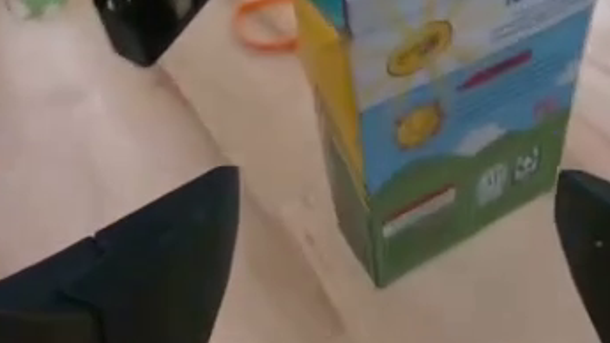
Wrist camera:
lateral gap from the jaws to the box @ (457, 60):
1.4 centimetres right
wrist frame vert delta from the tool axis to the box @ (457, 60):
1.4 centimetres up
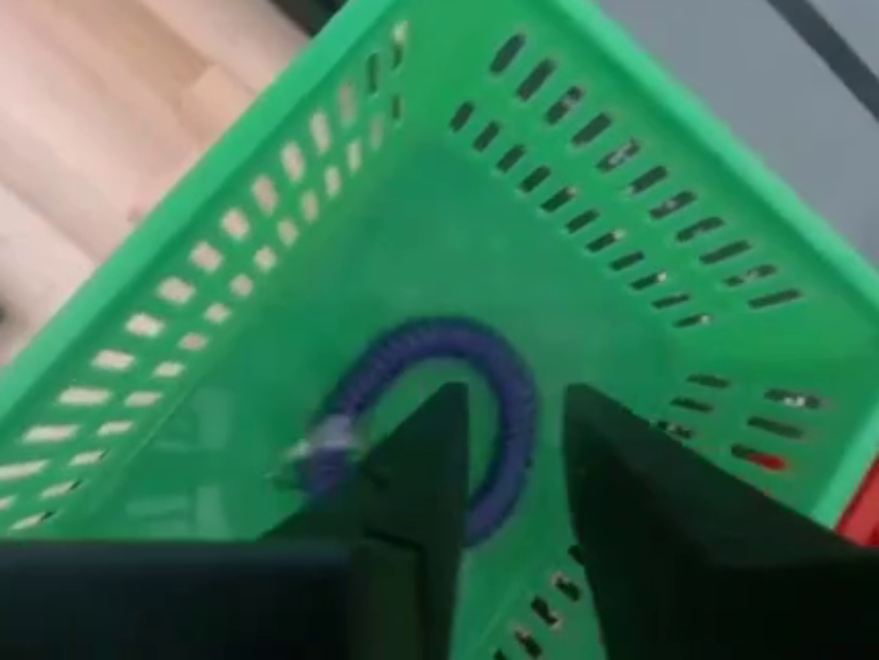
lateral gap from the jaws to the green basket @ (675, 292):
3.8 centimetres right
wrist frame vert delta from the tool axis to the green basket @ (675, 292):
0.3 centimetres up
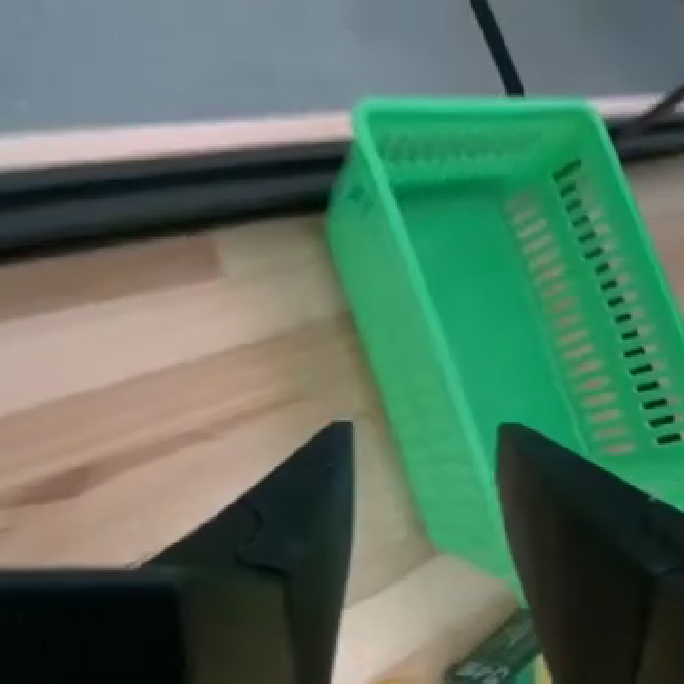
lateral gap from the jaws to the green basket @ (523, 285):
5.4 centimetres right
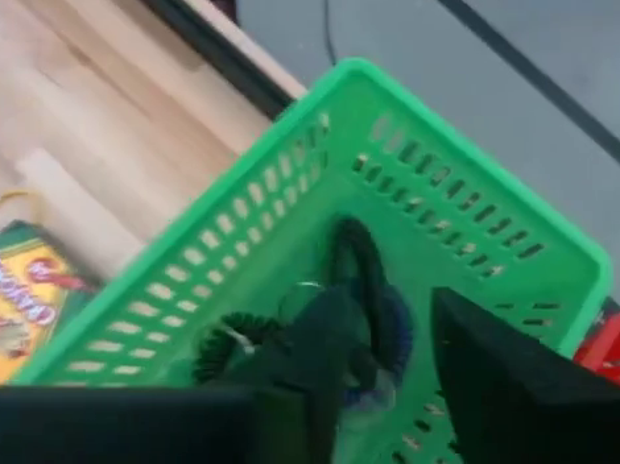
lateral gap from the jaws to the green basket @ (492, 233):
4.0 centimetres right
